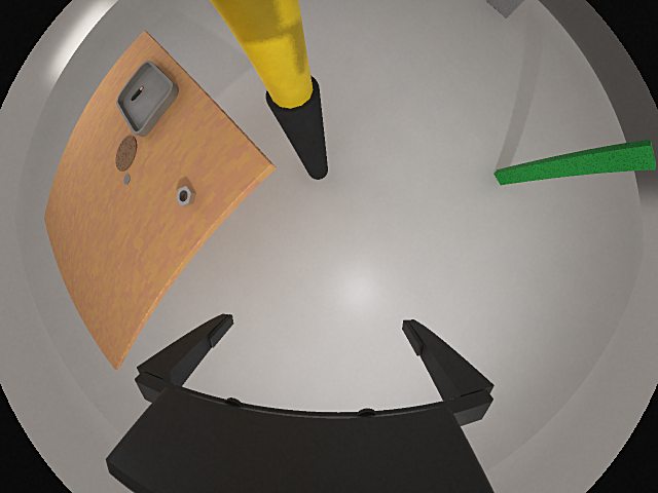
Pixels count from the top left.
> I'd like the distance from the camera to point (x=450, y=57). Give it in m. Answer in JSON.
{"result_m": 0.825}
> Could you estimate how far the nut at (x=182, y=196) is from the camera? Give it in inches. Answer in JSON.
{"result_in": 13.1}
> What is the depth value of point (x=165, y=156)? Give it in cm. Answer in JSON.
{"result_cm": 33.0}
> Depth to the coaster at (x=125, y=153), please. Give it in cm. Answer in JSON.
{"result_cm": 32.4}
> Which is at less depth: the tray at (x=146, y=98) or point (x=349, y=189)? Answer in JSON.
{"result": "tray at (x=146, y=98)"}
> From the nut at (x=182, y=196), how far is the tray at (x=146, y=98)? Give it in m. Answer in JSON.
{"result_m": 0.303}
